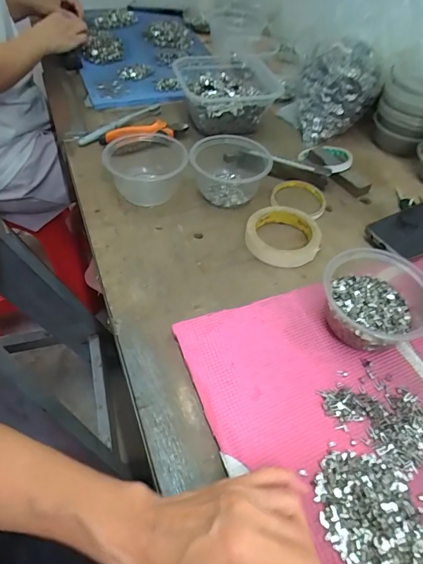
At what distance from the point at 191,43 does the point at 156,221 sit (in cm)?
63.4

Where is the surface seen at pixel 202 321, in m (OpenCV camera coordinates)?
(-0.010, 0.044, 0.423)

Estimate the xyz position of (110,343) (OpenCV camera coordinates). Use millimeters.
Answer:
(-289, 176, 1102)

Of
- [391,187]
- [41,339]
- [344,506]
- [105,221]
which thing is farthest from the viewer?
[41,339]

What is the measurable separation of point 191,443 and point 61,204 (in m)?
0.737

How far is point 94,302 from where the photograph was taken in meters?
1.264

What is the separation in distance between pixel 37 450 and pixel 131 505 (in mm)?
87

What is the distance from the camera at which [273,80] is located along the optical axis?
0.775 m

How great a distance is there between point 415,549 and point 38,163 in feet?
2.918

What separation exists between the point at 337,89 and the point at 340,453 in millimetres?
580

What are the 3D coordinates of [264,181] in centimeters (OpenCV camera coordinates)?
(8.1, -15.4, 58.5)

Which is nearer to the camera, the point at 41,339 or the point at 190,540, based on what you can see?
the point at 190,540

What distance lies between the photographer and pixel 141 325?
42.9 centimetres

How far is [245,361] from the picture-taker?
39.6cm

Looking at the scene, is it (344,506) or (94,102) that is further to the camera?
(94,102)

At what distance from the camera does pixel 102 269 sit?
1.539 feet

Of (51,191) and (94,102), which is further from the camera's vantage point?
(51,191)

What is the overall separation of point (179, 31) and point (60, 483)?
3.336 ft

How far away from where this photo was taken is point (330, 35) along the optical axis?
667 mm

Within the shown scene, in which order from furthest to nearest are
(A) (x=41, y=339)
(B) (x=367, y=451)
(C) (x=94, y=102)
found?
(A) (x=41, y=339), (C) (x=94, y=102), (B) (x=367, y=451)

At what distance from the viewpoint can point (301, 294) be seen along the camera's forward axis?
46.1 cm

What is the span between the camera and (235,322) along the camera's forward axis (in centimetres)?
42.6

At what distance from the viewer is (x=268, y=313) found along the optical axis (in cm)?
44.0
